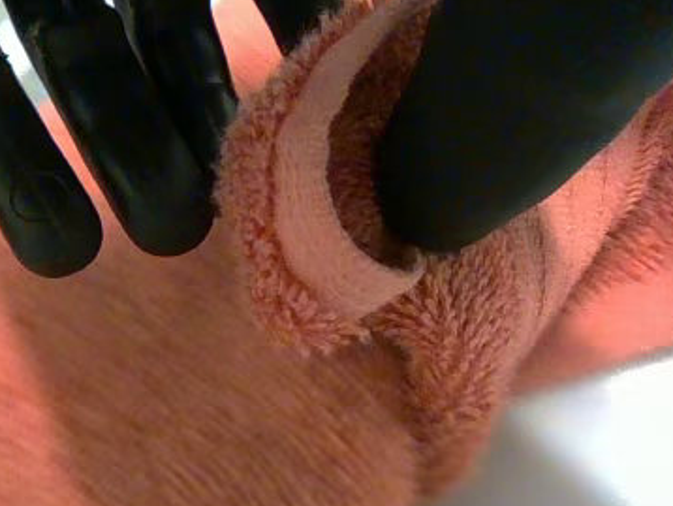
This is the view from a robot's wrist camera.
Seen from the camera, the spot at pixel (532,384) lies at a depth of 13.9 cm.
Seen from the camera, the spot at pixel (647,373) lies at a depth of 13.6 cm.
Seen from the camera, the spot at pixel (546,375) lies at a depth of 13.9 cm.
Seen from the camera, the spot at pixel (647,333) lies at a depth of 13.7 cm.
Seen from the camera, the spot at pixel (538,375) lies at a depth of 13.9 cm.
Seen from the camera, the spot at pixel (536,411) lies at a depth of 13.7 cm.
